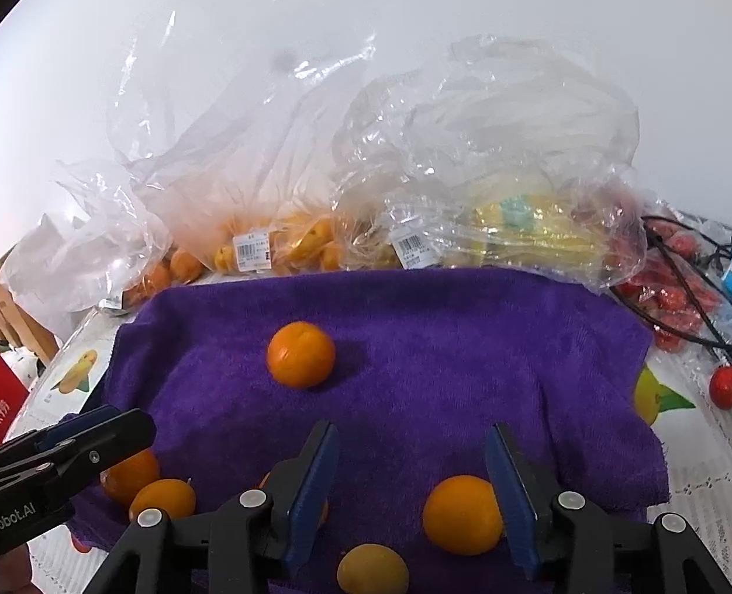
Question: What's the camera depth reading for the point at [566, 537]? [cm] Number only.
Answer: 5.4

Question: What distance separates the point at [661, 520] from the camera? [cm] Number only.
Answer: 4.7

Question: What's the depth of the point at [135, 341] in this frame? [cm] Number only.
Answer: 24.5

